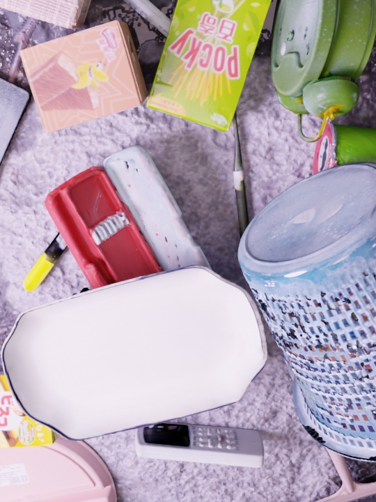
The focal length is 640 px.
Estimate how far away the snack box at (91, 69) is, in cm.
61.1
